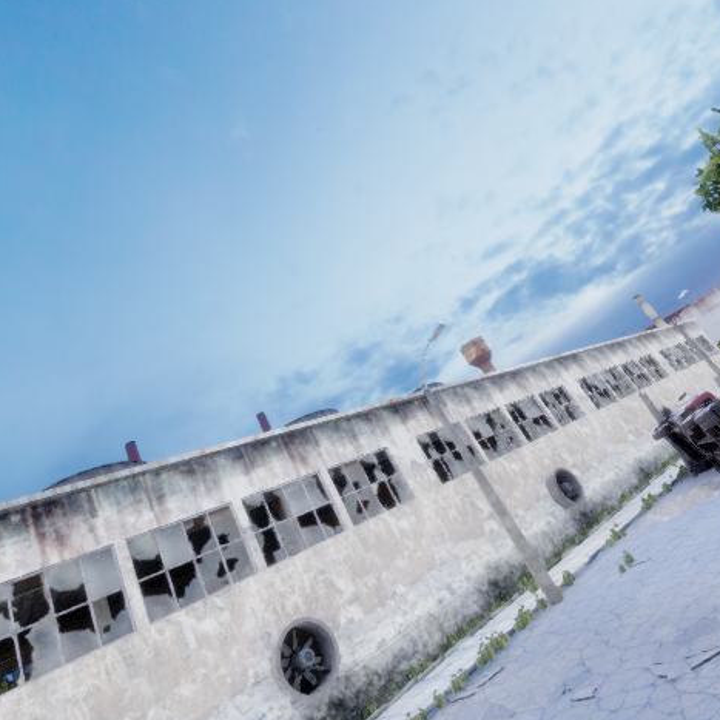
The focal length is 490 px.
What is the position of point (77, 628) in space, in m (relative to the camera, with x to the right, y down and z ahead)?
(-14.85, 14.10, 25.93)

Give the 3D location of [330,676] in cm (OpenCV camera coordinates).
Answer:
(-97, 999, 1601)

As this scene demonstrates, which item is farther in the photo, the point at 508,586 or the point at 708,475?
the point at 708,475

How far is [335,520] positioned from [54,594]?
52.4ft

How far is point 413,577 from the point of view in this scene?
66.5ft

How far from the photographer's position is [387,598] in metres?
19.1

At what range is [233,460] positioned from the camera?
19004mm

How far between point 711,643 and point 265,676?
39.5 ft

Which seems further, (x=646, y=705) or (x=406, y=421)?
(x=406, y=421)

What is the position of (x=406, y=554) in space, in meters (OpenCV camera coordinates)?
(1.84, 7.97, 20.68)

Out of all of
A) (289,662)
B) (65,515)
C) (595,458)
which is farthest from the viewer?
(595,458)

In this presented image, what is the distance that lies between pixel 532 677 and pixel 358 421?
42.4ft

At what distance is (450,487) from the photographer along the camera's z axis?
24165 millimetres

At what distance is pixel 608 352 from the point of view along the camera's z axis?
4301 cm

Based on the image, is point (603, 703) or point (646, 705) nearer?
point (646, 705)

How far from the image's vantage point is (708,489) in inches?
853

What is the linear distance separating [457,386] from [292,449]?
39.0ft

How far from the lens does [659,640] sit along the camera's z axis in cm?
1048

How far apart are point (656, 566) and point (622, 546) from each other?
5.22m

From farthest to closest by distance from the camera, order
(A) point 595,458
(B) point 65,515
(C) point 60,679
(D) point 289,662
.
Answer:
(A) point 595,458 > (D) point 289,662 > (B) point 65,515 > (C) point 60,679

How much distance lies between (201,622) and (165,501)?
393 cm

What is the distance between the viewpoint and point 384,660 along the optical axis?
17.7 m

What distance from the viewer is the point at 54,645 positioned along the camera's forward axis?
25.1 m
